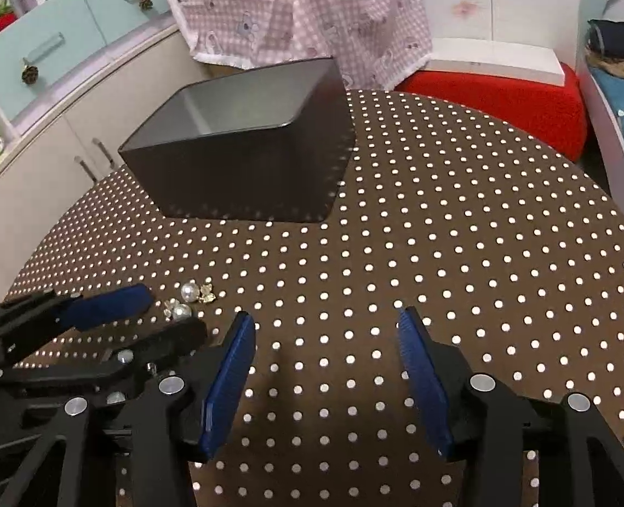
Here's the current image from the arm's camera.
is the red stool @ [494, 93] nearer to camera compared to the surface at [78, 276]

No

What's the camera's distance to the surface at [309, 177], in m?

0.180m

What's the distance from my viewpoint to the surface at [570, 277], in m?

0.134m

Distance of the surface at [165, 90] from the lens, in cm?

87.4cm

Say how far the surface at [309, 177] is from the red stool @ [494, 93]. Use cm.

112.7cm

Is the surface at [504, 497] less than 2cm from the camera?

No

